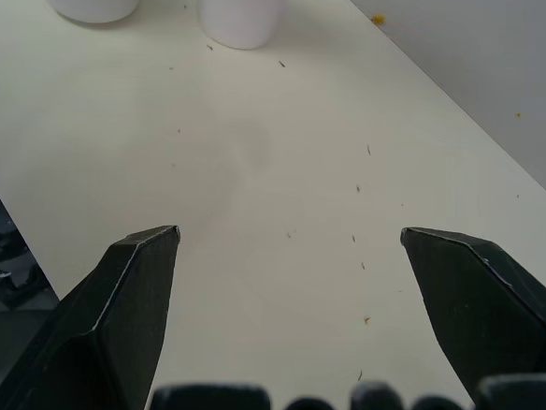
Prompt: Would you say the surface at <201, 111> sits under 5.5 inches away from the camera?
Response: no

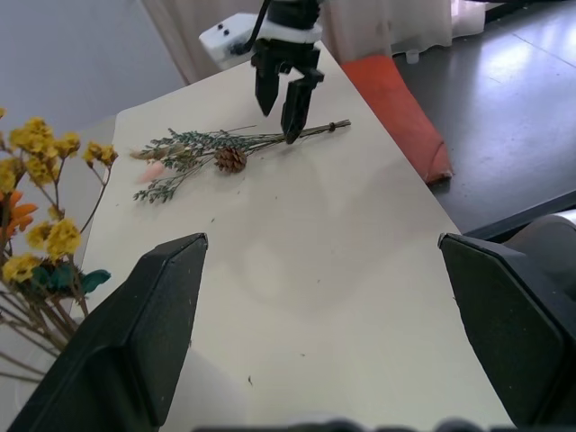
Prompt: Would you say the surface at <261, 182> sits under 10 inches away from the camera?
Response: no

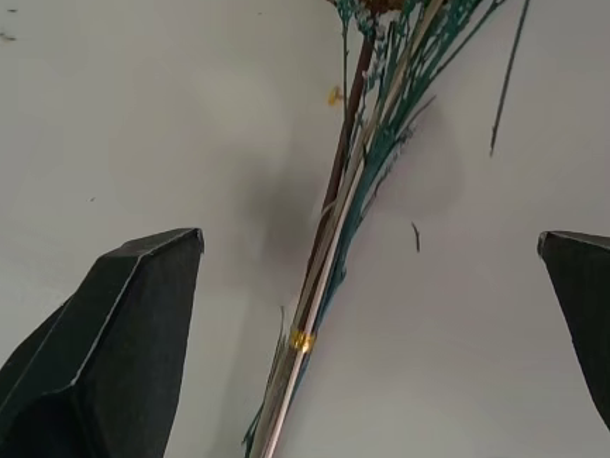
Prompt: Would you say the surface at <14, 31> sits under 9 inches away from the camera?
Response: yes

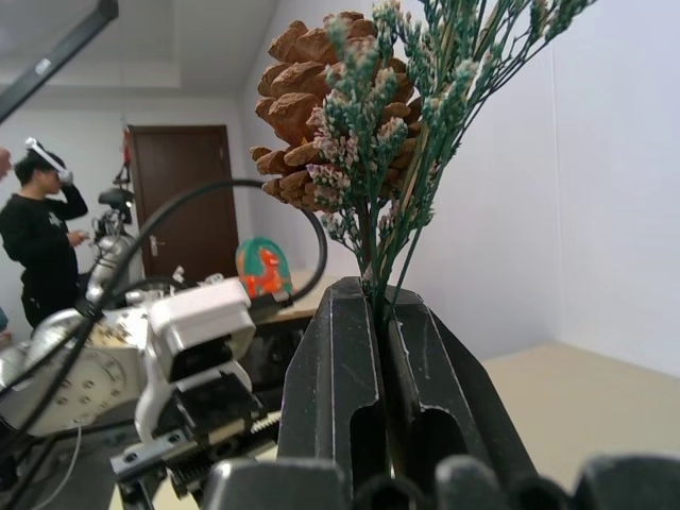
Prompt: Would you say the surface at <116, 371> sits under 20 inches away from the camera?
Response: yes

